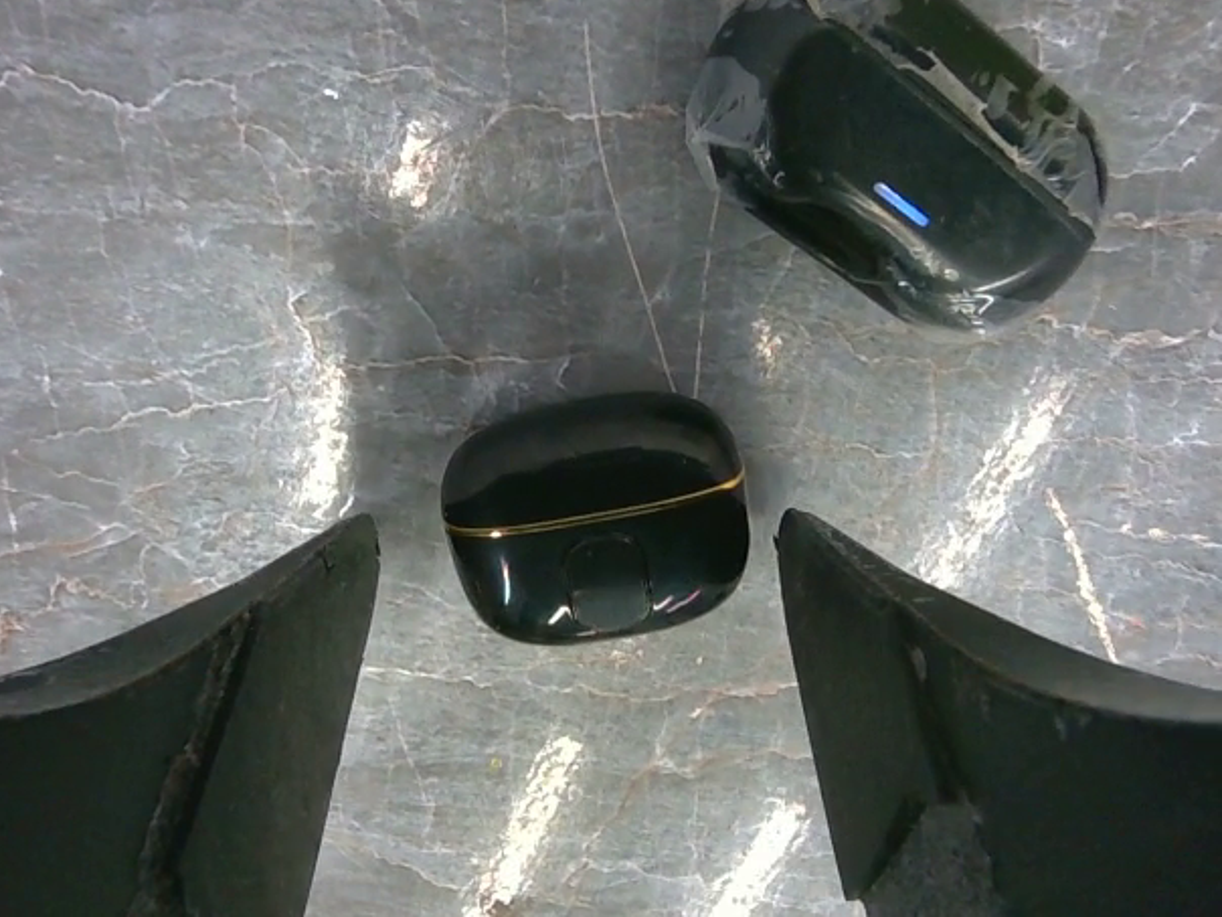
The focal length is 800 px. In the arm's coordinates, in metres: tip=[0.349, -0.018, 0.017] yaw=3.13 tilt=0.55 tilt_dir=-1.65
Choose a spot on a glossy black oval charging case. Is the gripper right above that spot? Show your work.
Glossy black oval charging case: pixel (595, 513)
Going straight down, the gripper lands at: (577, 533)
Gap right in the image ≈ 0.003 m
Gap up in the image ≈ 0.011 m
Image right, in the arm's axes = (cos(yaw), sin(yaw)) = (cos(3.13), sin(3.13)) = (-1.000, 0.012)
Image up, in the arm's axes = (-sin(yaw), cos(yaw)) = (-0.012, -1.000)
Move = gap right × image right + gap up × image up = 0.003 × (-1.000, 0.012) + 0.011 × (-0.012, -1.000) = (-0.003, -0.011) m
Goal = tip + move = (0.349, -0.018) + (-0.003, -0.011) = (0.346, -0.029) m
Distance to move = √((-0.003)² + (-0.011)²) = 0.011 m
Lined up (within 0.02 m)? 0.011 < 0.02, so yes
